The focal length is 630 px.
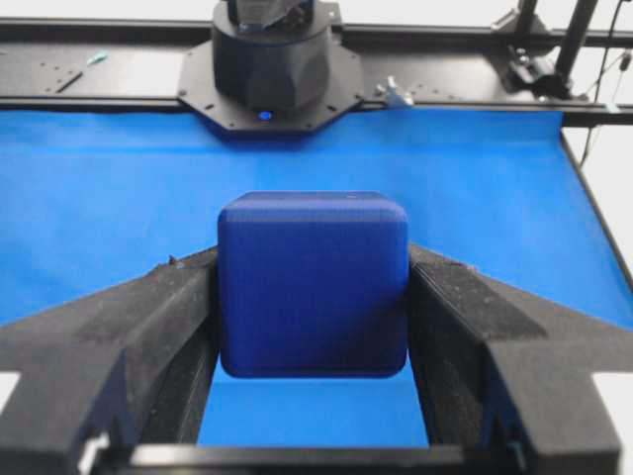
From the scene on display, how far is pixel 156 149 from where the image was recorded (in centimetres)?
63.4

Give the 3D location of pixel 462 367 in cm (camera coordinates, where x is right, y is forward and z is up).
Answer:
(2.7, 10.7, -2.3)

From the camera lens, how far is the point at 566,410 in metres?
0.086

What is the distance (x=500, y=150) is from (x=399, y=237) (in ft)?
1.802

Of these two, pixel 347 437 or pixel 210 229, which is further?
pixel 210 229

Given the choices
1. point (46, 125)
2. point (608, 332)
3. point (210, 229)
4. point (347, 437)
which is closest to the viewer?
point (608, 332)

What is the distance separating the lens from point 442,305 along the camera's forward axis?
4.67 inches

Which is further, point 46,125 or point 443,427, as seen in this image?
point 46,125

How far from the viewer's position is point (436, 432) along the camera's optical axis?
13.0 centimetres

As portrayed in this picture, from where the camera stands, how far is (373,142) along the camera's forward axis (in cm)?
65.3

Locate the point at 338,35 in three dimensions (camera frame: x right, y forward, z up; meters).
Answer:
(0.041, 0.780, 0.245)

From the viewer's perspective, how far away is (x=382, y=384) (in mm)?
475

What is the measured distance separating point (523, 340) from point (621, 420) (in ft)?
0.054

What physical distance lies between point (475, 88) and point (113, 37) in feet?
1.458

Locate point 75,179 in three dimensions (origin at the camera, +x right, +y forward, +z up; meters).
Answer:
(-0.220, 0.602, 0.051)

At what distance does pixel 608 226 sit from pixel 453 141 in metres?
0.174

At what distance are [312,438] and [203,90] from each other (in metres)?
0.387

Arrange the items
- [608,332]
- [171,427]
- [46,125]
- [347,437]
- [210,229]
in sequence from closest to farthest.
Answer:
[608,332] < [171,427] < [347,437] < [210,229] < [46,125]

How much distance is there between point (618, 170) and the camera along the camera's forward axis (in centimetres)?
65.0

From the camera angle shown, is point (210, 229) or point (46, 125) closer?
point (210, 229)

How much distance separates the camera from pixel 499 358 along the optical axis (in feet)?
0.300

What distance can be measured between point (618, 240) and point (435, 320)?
0.521m

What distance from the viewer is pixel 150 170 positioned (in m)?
0.614
